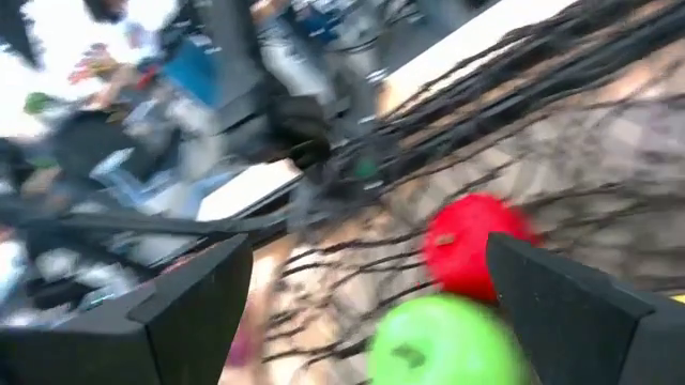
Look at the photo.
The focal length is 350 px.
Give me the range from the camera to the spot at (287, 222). 42.6 cm
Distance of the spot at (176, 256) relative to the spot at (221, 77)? 35.2 cm
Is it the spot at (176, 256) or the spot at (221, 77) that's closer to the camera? the spot at (221, 77)
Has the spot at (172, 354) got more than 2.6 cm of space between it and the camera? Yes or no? yes
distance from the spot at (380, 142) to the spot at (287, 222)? 14.9 cm
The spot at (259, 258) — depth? 45.7 cm
